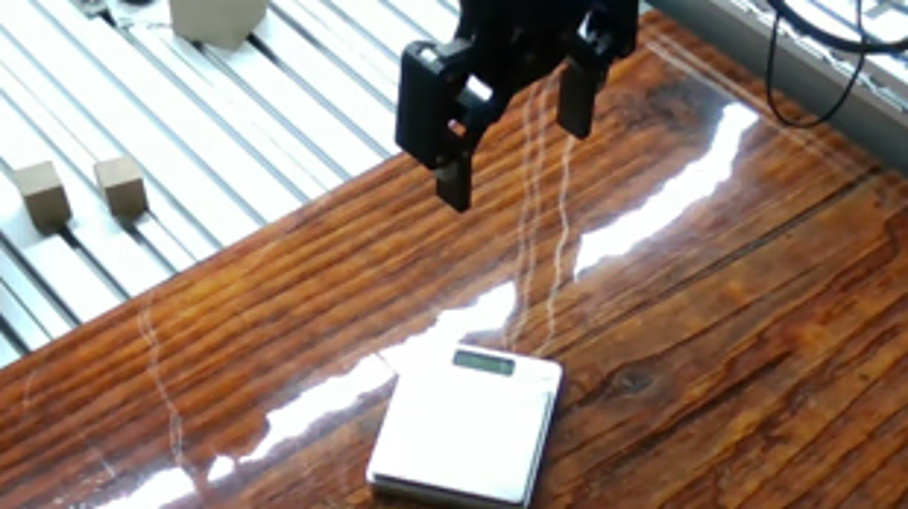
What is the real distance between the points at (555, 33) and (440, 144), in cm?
8.0
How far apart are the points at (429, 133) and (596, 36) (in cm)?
13.2
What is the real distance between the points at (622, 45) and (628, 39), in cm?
0.4
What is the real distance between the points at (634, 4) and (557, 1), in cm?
9.6
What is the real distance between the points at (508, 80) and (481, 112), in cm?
2.0
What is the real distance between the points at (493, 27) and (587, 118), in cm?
11.7
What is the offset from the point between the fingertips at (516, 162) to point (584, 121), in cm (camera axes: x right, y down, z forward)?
3.7, -2.4, 0.5
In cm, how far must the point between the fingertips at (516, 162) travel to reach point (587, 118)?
4.6
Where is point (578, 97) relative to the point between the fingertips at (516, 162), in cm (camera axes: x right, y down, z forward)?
3.4, -3.5, -0.2
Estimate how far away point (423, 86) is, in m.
0.644
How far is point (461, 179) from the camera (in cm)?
70.2
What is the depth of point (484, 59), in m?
0.652
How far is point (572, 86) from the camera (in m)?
0.740
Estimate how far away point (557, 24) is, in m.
0.669
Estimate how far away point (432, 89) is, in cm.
64.0
